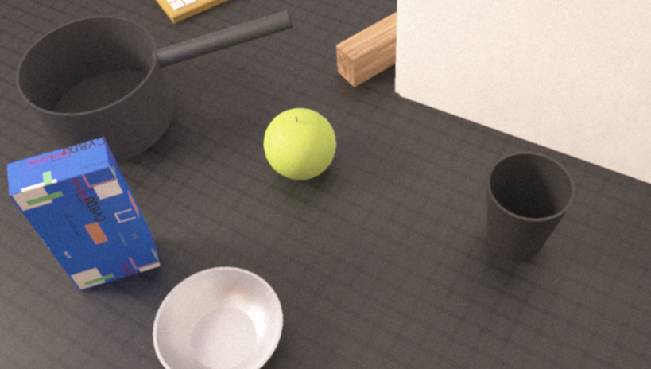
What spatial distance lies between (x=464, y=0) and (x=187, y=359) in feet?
1.546

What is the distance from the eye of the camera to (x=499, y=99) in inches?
32.65

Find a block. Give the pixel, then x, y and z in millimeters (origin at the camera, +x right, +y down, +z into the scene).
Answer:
(368, 51), at (55, -170, 896)

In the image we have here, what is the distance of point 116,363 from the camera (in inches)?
28.29

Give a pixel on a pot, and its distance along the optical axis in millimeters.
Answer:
(109,73), 967 millimeters

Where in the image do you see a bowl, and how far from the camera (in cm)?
[218,324], 73.3 cm

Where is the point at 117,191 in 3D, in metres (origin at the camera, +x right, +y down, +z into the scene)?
(-0.198, 0.006, 0.666)

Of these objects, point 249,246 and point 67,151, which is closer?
point 67,151

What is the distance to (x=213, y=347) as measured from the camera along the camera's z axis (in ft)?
2.355

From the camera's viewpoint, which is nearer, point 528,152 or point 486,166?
point 528,152

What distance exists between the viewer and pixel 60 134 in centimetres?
83.6

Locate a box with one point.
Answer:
(84, 212)

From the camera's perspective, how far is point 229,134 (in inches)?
35.13

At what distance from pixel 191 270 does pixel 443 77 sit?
0.374 m

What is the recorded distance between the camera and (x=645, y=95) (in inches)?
28.41

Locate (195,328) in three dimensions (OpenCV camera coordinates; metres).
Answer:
(-0.136, 0.150, 0.732)

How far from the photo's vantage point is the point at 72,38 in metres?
0.910

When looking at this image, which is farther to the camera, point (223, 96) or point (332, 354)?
point (223, 96)

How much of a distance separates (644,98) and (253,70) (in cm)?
49.2

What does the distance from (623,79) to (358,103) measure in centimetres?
32.5

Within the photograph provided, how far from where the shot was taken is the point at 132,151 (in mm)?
873
